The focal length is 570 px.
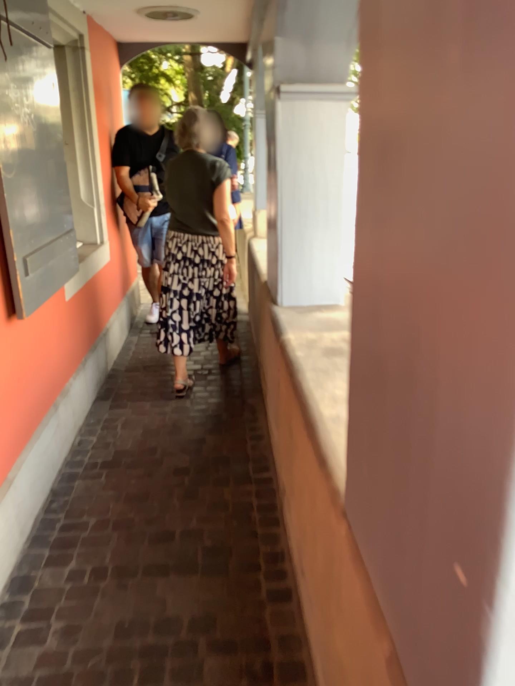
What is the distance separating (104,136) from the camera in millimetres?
3900

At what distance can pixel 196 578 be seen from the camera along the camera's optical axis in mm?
1958

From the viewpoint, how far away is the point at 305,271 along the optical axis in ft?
8.32

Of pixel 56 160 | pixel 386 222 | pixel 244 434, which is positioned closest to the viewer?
pixel 386 222

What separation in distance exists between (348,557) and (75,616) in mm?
1137

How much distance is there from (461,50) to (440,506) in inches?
18.4

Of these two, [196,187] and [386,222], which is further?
[196,187]

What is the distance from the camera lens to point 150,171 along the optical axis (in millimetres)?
4199

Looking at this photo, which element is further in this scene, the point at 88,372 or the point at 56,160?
the point at 88,372

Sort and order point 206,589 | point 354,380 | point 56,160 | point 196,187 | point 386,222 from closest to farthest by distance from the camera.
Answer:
point 386,222 → point 354,380 → point 206,589 → point 56,160 → point 196,187

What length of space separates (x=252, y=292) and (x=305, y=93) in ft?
3.68

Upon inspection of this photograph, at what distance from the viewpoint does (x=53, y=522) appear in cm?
225

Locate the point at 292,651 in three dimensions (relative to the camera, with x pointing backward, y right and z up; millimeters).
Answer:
(-1691, 108, -945)

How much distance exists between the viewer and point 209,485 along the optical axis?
251 centimetres

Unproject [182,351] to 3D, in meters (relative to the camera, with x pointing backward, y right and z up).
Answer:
(-3.42, -0.45, -0.09)

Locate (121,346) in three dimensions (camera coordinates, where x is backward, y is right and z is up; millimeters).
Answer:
(-4082, -979, -74)

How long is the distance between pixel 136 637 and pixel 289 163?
1.94 m

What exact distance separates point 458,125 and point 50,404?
233cm

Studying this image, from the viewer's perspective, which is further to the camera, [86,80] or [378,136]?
[86,80]

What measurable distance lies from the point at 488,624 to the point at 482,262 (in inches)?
13.3

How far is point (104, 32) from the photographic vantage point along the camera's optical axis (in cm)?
394

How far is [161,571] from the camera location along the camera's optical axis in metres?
2.00

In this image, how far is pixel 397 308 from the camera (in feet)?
2.48
